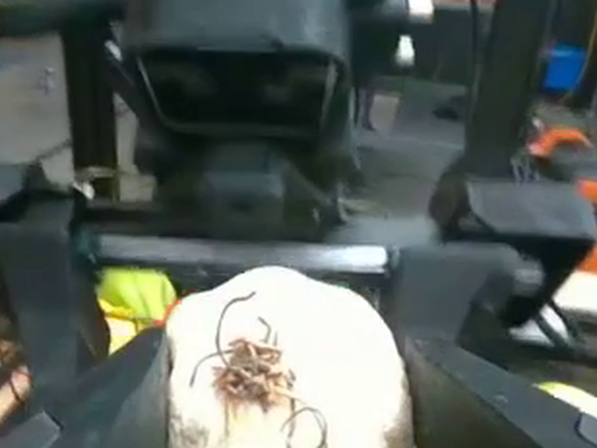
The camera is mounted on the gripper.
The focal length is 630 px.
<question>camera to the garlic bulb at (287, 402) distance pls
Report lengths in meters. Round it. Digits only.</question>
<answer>0.09</answer>
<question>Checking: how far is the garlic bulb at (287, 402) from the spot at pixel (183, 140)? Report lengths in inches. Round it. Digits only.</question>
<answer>4</answer>
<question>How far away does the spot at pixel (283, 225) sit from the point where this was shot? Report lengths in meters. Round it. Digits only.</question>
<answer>0.17</answer>
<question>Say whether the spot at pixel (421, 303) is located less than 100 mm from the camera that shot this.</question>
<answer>nope</answer>
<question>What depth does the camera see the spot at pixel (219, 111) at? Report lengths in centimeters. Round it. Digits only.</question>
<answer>16</answer>
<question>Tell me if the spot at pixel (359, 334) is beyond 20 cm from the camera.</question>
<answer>nope</answer>
